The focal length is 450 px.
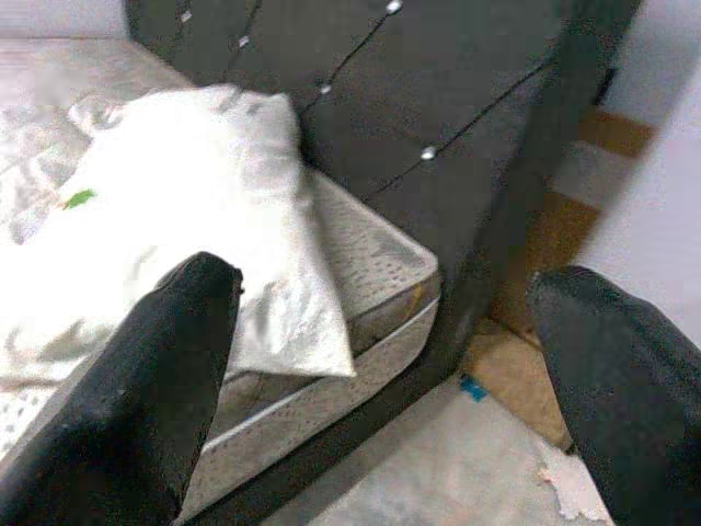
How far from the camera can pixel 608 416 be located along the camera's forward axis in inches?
2.96

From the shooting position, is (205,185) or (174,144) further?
(174,144)

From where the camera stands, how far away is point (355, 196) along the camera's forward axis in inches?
34.48

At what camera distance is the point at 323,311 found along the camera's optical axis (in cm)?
48.0

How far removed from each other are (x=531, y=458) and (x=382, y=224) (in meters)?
0.621

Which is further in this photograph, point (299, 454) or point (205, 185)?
point (299, 454)

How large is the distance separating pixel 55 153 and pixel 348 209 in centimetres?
55.5

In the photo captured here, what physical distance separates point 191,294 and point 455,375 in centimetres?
109.2

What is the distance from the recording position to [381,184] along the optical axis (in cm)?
81.5

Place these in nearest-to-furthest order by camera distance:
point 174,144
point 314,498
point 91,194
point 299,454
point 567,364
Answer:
point 567,364
point 91,194
point 174,144
point 299,454
point 314,498

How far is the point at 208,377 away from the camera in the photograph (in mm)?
82

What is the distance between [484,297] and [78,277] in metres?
0.693

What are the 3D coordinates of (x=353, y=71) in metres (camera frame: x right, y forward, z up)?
(0.003, 0.779, 0.335)

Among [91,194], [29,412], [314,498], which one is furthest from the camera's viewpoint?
[314,498]

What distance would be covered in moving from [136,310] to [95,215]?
494 millimetres

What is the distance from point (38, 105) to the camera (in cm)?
95.0

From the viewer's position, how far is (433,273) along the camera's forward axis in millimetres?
740

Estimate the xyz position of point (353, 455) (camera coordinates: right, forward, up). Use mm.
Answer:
(3, 894, -392)

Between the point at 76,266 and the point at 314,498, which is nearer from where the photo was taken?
the point at 76,266

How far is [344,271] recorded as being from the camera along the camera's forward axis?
69.6cm

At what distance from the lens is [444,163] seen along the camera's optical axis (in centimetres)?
70.0

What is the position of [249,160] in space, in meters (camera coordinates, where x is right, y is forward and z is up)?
(-0.136, 0.588, 0.134)

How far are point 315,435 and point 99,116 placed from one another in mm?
816
